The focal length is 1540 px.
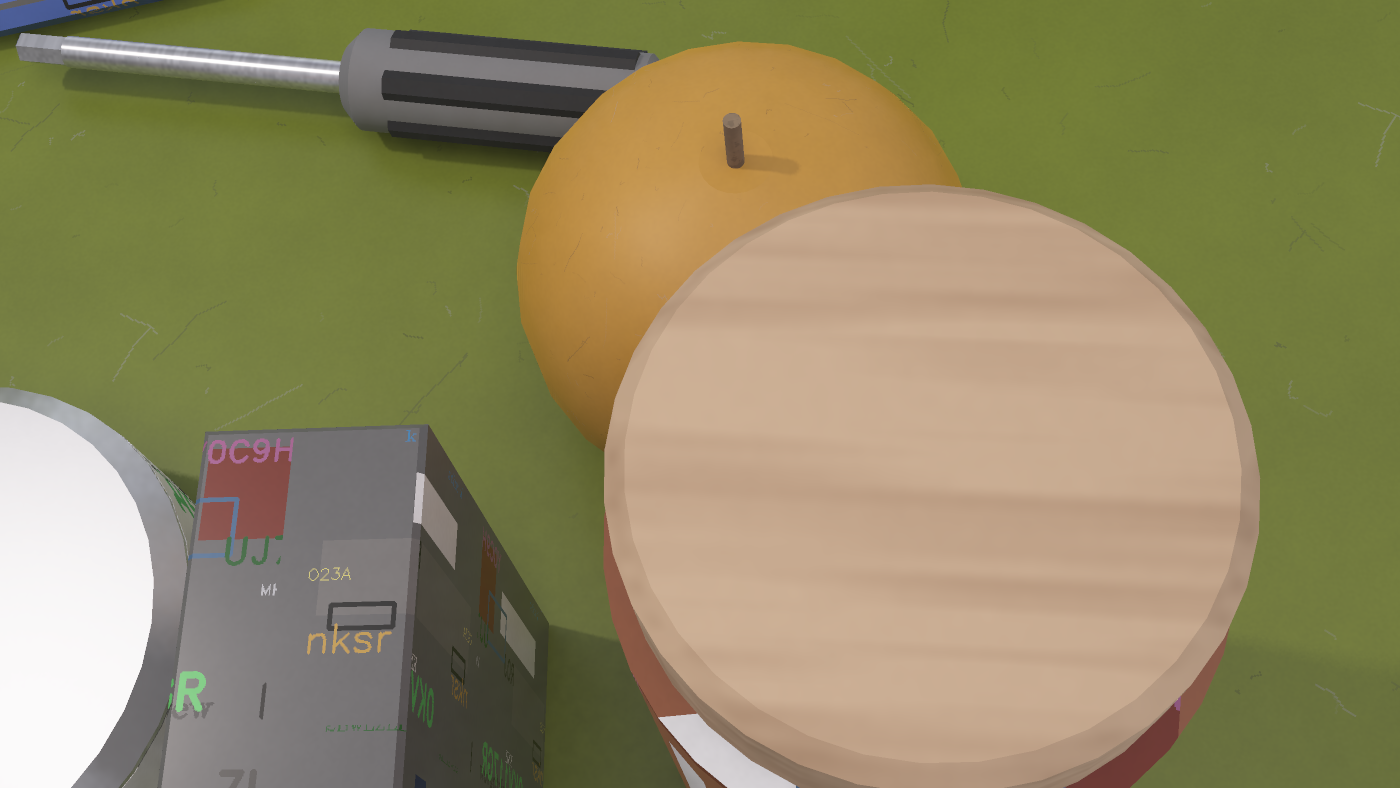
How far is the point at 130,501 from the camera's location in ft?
0.79

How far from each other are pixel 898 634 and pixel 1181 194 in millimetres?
189

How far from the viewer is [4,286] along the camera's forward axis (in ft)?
0.98

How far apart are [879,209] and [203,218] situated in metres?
0.20

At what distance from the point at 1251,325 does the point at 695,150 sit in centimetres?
11.7

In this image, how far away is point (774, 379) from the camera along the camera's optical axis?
0.13m

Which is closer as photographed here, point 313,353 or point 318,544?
point 318,544

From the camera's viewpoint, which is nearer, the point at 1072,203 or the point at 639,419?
the point at 639,419

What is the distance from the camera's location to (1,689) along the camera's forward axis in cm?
22.9

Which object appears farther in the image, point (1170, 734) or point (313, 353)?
point (313, 353)

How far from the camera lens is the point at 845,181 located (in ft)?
0.71

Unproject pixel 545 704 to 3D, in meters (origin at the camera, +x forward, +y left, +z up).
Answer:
(0.256, 0.026, -0.052)

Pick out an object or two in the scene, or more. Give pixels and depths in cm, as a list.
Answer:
- jar (926, 502): 12.8 cm

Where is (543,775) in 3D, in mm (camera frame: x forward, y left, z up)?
(252, 26, -62)

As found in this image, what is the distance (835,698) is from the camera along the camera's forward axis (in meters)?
0.12

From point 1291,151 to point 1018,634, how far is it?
0.652 ft

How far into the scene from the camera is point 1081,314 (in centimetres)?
13.4

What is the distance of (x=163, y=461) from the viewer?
281 mm
